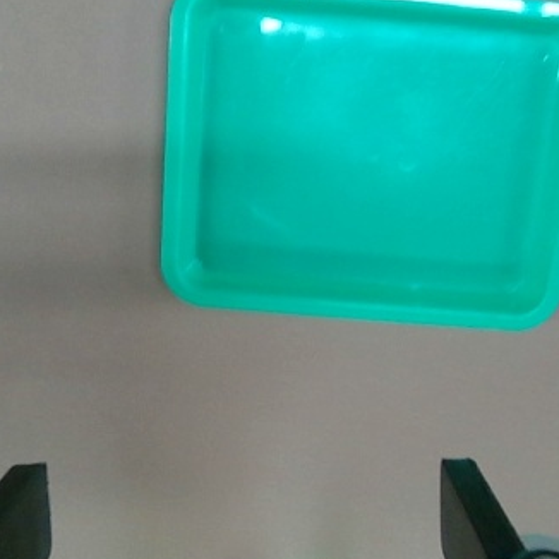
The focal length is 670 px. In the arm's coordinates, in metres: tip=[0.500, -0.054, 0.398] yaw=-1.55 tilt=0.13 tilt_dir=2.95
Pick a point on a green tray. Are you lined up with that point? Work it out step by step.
Green tray: pixel (378, 143)
Spot straight below the gripper: (283, 186)
Gap right in the image ~ 0.078 m
Gap up in the image ~ 0.034 m
Image right, in the arm's axes = (cos(yaw), sin(yaw)) = (cos(-1.55), sin(-1.55)) = (0.021, -1.000)
Image up, in the arm's axes = (-sin(yaw), cos(yaw)) = (1.000, 0.021)
Move = gap right * image right + gap up * image up = 0.078 * (0.021, -1.000) + 0.034 * (1.000, 0.021) = (0.036, -0.077) m
New position = tip + move = (0.500, -0.054) + (0.036, -0.077) = (0.536, -0.131) m
Length of the move = sqrt(0.036**2 + (-0.077)**2) = 0.085 m
Lined up (within 0.02 m)? 0.085 >= 0.02, so no
